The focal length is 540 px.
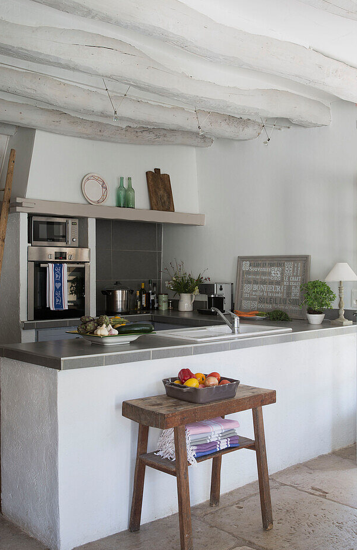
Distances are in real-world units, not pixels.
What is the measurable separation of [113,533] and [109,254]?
3.41m

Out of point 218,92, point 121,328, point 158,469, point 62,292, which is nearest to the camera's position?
point 158,469

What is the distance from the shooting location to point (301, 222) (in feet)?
16.0

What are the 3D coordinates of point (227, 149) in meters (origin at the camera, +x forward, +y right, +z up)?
(5.56, 0.50, 1.28)

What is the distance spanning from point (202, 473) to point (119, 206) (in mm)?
2826

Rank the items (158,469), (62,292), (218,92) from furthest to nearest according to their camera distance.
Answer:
(62,292)
(218,92)
(158,469)

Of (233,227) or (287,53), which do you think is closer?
(287,53)

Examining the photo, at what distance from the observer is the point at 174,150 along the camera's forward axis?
5.77 m

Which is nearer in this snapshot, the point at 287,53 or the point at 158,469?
the point at 158,469

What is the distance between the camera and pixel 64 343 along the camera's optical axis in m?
3.13

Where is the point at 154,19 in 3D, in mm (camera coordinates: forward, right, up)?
(2748, -120, 1279)

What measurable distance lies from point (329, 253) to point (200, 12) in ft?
7.92

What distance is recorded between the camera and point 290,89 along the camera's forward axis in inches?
167

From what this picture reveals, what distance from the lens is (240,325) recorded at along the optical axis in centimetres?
403

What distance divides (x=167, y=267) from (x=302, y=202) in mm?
1945

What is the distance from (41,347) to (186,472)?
1037 mm

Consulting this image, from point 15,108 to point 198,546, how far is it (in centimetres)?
346

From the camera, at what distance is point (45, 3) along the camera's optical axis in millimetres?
2541

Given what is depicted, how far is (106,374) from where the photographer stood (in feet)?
9.13

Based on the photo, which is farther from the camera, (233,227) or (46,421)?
(233,227)

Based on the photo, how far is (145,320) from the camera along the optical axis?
537 cm

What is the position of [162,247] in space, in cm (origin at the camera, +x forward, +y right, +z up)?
(631, -19, 32)

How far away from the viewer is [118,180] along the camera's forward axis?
17.4 feet
